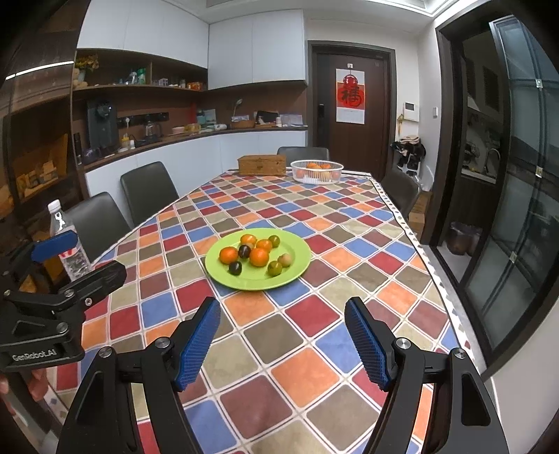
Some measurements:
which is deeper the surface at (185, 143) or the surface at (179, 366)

surface at (185, 143)

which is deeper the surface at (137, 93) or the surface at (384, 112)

surface at (384, 112)

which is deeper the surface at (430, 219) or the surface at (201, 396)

surface at (430, 219)

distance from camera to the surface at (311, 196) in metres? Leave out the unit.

0.814

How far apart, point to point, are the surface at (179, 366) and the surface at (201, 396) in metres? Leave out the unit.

0.210

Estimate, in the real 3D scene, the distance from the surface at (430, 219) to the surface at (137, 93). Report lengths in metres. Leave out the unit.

2.880

